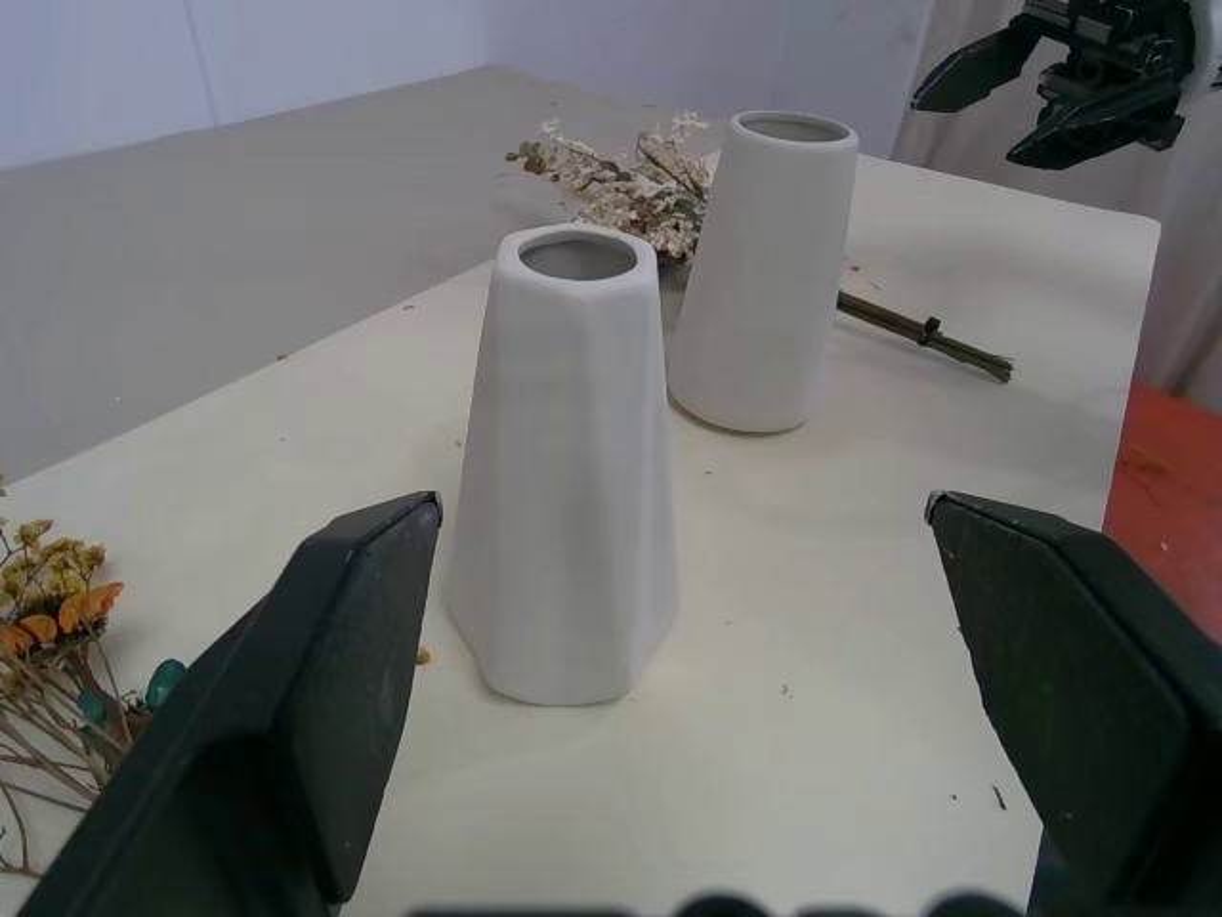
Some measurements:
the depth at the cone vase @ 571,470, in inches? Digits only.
8
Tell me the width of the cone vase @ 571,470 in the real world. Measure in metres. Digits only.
0.06
